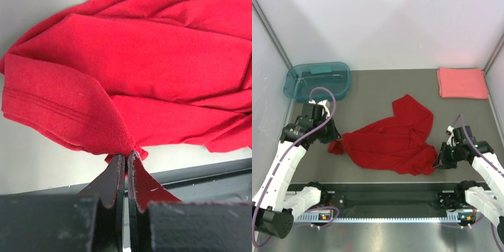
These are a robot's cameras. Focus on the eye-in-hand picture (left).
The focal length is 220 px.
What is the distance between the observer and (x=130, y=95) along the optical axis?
13.05 inches

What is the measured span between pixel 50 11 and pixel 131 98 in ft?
0.493

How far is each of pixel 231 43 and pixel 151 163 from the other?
0.784ft

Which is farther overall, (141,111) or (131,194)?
(141,111)

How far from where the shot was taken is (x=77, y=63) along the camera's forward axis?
0.284 meters

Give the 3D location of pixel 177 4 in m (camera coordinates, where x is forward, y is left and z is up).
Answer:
(0.304, -0.071, 0.167)

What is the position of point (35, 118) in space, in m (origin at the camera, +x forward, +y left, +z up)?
(0.202, 0.083, 0.007)

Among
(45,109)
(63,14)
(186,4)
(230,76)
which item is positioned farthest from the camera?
(230,76)

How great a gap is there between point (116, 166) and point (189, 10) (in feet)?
0.937

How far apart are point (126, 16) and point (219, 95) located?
212 mm

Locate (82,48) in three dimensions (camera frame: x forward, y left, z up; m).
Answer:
(0.275, 0.054, 0.096)

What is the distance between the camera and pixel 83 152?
34.0cm

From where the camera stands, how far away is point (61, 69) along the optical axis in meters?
0.202

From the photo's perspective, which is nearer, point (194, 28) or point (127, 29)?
point (127, 29)

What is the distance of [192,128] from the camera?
383 millimetres

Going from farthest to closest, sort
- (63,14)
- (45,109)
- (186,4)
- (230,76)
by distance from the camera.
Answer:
(230,76) > (186,4) > (63,14) > (45,109)

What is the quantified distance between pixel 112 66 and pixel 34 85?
0.131 meters

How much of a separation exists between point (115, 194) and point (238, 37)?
38.4cm

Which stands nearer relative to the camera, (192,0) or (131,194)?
(131,194)

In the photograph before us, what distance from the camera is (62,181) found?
343 mm

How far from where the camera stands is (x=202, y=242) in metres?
0.030

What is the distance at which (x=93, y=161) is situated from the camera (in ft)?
1.151

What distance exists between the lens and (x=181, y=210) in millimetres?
32
